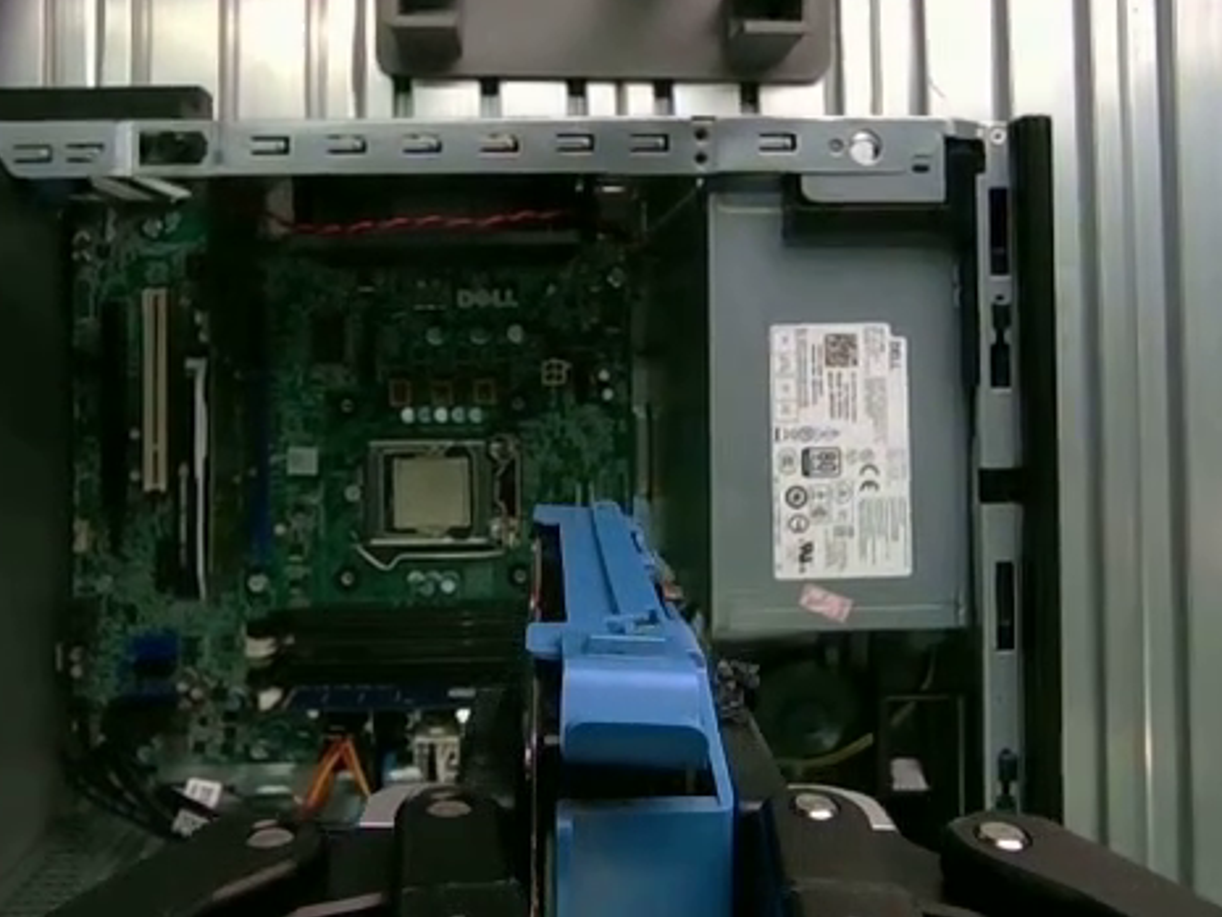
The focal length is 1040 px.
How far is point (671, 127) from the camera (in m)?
0.30
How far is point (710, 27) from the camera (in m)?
0.47
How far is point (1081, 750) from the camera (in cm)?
47.8
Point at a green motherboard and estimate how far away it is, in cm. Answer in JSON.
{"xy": [329, 424], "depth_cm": 45.3}
